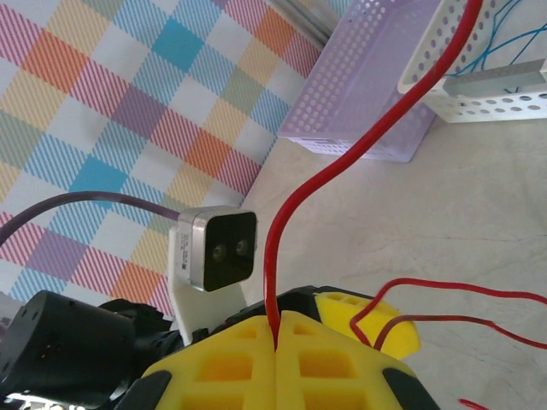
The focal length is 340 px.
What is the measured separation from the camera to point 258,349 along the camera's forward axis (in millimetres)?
71

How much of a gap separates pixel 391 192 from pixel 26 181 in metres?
0.677

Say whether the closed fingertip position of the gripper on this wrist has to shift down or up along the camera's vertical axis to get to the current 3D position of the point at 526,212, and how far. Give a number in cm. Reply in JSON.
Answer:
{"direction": "up", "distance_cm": 3.0}

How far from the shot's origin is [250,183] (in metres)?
0.858

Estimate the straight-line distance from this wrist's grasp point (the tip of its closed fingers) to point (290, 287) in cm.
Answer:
41.2

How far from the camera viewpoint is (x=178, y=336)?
0.705 feet

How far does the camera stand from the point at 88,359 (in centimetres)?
18.8

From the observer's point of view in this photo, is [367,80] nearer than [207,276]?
No

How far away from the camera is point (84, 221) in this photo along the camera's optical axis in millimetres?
710

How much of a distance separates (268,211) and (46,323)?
0.505 metres

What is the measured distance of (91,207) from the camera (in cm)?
71.3

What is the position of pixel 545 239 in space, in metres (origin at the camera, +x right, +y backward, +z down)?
(0.213, -0.257, 0.026)

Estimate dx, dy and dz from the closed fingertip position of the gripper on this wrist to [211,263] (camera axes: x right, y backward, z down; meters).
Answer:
(-0.032, -0.083, -0.005)

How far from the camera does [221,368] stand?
0.073 m

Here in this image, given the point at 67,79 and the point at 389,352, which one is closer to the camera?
the point at 389,352

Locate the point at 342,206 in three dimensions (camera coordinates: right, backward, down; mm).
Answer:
(105, -483, 0)

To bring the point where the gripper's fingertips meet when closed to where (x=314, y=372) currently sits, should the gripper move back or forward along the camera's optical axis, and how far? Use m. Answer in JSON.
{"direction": "back", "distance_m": 0.020}

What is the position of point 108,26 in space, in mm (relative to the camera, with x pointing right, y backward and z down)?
(-331, -682, -368)

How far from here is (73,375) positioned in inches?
7.18

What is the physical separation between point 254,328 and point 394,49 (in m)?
0.599

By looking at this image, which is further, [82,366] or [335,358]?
[82,366]

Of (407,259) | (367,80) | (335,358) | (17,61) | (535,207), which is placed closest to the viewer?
(335,358)

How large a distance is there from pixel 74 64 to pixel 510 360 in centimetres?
81.0

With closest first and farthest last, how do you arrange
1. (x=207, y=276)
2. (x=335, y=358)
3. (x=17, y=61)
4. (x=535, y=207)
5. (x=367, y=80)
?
(x=335, y=358), (x=207, y=276), (x=535, y=207), (x=367, y=80), (x=17, y=61)

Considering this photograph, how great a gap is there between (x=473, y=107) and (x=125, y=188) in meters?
0.661

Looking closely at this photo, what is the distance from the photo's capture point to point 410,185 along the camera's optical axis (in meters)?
0.395

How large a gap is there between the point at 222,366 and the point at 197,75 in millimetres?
788
